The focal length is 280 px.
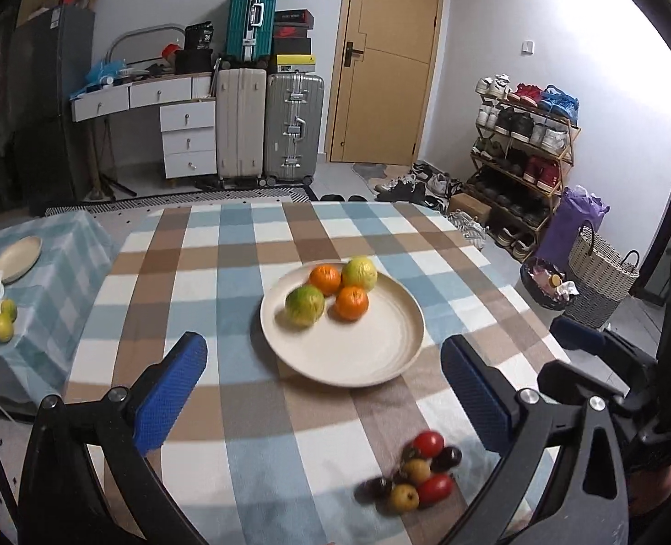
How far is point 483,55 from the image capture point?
1486 millimetres

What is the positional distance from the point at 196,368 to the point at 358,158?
2.52m

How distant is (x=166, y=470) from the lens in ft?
0.57

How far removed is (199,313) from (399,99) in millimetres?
2480

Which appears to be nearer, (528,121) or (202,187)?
(528,121)

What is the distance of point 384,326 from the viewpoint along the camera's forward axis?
35.1 centimetres

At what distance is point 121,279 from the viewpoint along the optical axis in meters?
0.34

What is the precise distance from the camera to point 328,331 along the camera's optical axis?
1.099 ft

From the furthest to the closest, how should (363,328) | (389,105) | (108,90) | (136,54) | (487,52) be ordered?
1. (389,105)
2. (487,52)
3. (136,54)
4. (108,90)
5. (363,328)

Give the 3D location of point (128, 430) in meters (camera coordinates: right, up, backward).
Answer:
(-0.052, -0.042, -0.049)

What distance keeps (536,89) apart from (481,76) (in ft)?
2.37

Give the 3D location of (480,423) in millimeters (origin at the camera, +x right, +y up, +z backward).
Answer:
(49, -51, -75)

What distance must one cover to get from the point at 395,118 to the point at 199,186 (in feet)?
5.74

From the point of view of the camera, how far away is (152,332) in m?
0.29

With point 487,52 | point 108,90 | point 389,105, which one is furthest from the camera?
point 389,105

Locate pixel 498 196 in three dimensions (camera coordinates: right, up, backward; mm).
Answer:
(1012, 450, -1489)

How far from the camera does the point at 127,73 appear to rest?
108.3cm

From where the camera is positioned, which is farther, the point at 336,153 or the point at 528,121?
the point at 336,153

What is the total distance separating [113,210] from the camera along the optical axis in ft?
4.32

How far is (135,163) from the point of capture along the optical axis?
165.9 cm

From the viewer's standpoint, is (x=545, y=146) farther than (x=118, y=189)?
No

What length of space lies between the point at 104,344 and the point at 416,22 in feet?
9.18

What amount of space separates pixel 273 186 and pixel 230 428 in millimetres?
1687
